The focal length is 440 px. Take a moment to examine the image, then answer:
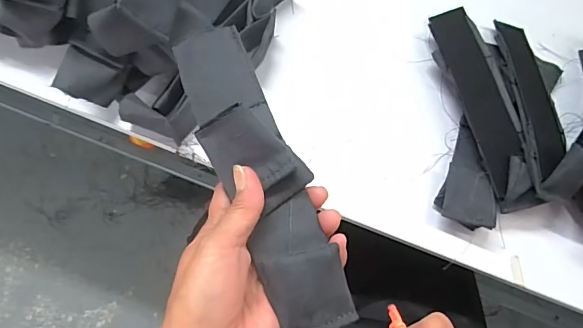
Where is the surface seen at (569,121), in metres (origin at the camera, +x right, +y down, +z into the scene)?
(0.294, -0.045, 0.463)

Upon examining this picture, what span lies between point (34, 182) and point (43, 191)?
0.104ft

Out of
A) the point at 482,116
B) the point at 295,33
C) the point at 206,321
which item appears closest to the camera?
the point at 206,321

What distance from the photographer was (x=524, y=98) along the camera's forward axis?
418 mm

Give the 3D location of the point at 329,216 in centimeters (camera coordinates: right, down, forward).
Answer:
(2.3, 3.2, 26.6)

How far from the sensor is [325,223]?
0.265 m

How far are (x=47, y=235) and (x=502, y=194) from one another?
111.3 cm

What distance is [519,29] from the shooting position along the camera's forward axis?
476 mm

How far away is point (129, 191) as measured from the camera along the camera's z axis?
1.175 metres

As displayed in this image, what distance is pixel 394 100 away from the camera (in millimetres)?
456

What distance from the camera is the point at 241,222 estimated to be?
23.9cm

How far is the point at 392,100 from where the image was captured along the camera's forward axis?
45.7cm

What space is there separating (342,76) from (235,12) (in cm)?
12.6

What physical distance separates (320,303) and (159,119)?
0.213m

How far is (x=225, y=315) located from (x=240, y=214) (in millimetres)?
53

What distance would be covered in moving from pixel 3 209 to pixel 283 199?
45.51 inches

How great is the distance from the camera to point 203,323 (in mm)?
210

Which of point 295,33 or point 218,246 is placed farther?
point 295,33

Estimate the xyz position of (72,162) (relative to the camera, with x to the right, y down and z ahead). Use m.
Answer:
(-0.571, -0.003, 1.167)

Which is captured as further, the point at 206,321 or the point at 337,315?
the point at 337,315

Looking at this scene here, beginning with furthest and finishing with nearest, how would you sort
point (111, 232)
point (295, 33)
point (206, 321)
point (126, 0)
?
point (111, 232), point (295, 33), point (126, 0), point (206, 321)

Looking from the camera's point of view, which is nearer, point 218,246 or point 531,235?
point 218,246

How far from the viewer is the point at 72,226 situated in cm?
115.0
